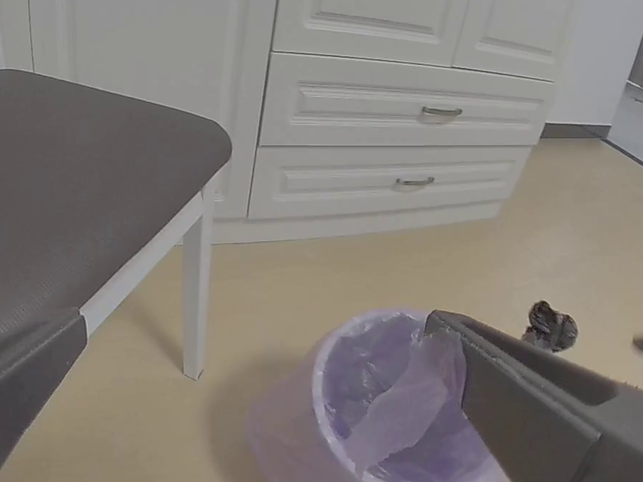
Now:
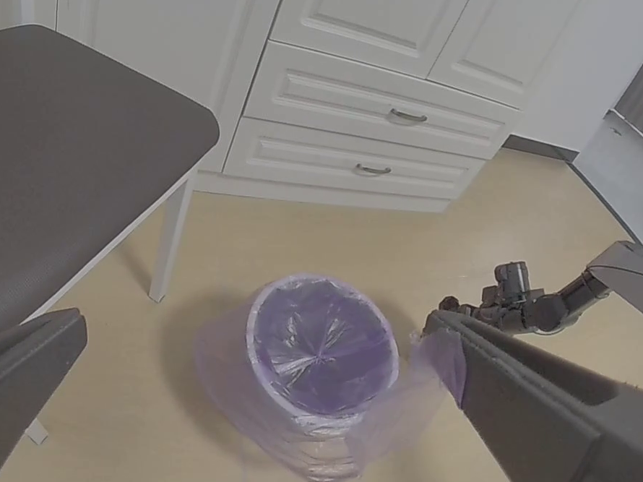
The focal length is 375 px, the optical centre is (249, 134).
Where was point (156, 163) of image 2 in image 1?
[149, 185]
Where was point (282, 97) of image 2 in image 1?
[300, 115]
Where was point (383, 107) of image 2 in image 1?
[412, 106]
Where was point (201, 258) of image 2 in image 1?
[240, 318]
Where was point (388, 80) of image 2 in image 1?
[411, 75]
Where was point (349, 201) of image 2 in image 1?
[394, 225]
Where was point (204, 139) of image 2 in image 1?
[212, 154]
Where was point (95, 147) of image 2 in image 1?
[64, 176]
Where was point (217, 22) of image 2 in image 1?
[211, 41]
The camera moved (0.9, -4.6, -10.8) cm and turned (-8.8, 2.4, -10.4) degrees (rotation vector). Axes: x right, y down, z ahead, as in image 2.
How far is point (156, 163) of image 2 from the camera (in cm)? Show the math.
Match in image 1: (149, 185)
Lens distortion: small
Corrected for the turn = (149, 185) rotated by (8.8, -2.4, 10.4) degrees = (130, 107)
Parallax in y = 107 - 163 = -56 px
Pixels from centre = 107 - 134 = -27 px
Depth = (focal length × move down - pixels from centre × move ahead) / parallax = (375 × (-4.6) - (-27) × (-10.8)) / (-56) = (-1725 - 291.6) / (-56) = -2016.6 / (-56) = 36.0 cm
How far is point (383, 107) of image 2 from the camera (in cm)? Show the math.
Match in image 1: (412, 106)
Lens distortion: too large to triangulate
Estimated depth ≈ 85.7 cm
